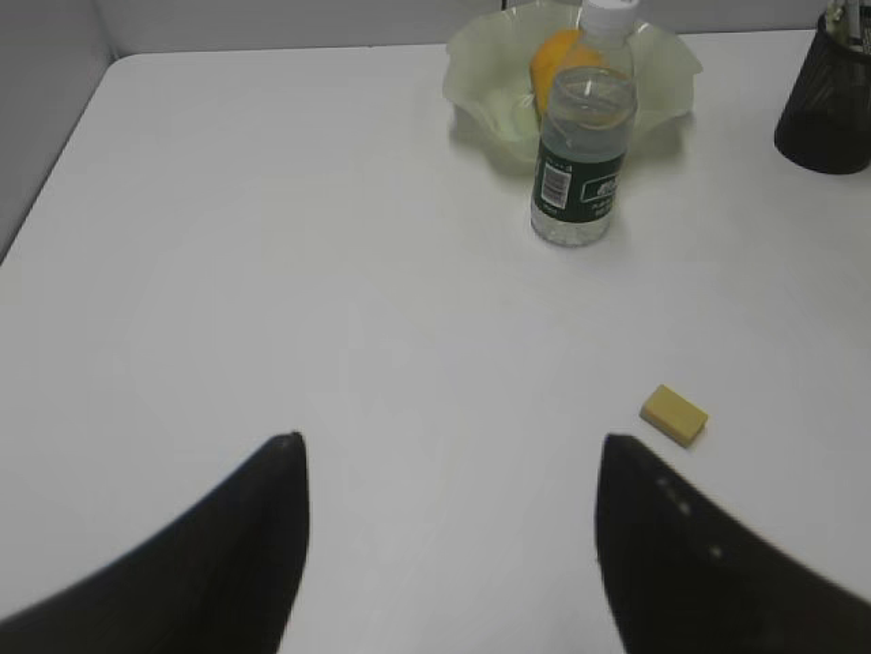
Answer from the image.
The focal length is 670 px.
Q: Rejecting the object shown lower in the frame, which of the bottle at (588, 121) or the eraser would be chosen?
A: the bottle
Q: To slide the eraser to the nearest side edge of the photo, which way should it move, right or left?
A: right
